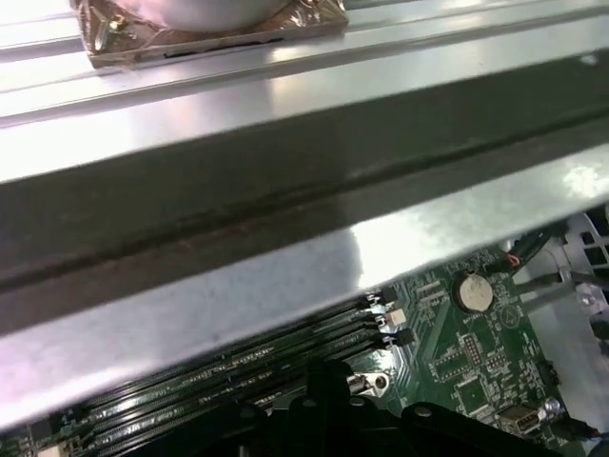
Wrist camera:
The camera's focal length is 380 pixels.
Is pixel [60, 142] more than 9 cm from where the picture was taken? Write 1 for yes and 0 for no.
1
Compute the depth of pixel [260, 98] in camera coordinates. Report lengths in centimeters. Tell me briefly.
23 cm.
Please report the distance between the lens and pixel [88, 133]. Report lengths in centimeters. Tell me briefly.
Looks like 20 cm.
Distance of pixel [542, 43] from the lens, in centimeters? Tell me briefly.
Estimated at 28 cm.
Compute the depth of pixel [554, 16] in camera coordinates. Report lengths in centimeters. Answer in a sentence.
It's about 29 cm away.
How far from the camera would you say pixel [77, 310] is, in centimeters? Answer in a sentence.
It's 3 cm away.
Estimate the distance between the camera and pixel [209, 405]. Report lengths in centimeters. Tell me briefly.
Depth: 17 cm.
